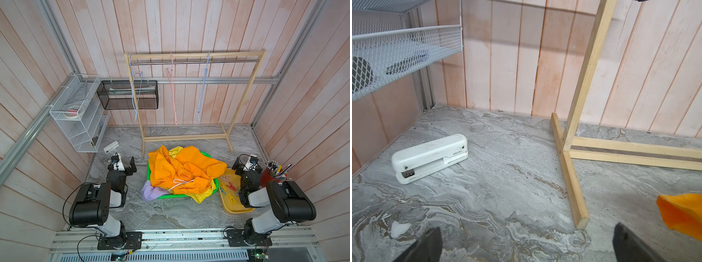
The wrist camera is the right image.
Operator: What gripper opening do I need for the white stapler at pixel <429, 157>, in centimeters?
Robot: About 4.4cm.
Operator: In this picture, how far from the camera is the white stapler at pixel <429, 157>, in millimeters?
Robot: About 252mm.
